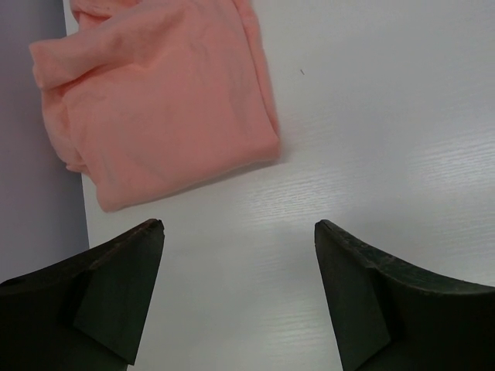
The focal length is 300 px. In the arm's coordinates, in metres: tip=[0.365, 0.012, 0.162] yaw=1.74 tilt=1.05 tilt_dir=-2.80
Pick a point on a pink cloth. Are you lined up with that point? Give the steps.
Pink cloth: at (158, 104)
Going straight down, the gripper lands at: (290, 226)
Gap right in the image ≈ -0.116 m
Gap up in the image ≈ 0.118 m
Image right, in the arm's axes = (cos(yaw), sin(yaw)) = (cos(1.74), sin(1.74)) = (-0.168, 0.986)
Image up, in the arm's axes = (-sin(yaw), cos(yaw)) = (-0.986, -0.168)
Move = gap right · image right + gap up · image up = -0.116 · (-0.168, 0.986) + 0.118 · (-0.986, -0.168) = (-0.097, -0.134) m
Target = tip + move = (0.365, 0.012) + (-0.097, -0.134) = (0.268, -0.122) m
Distance to move = √((-0.097)² + (-0.134)²) = 0.165 m
Lined up (within 0.02 m)? 0.165 ≥ 0.02, so no
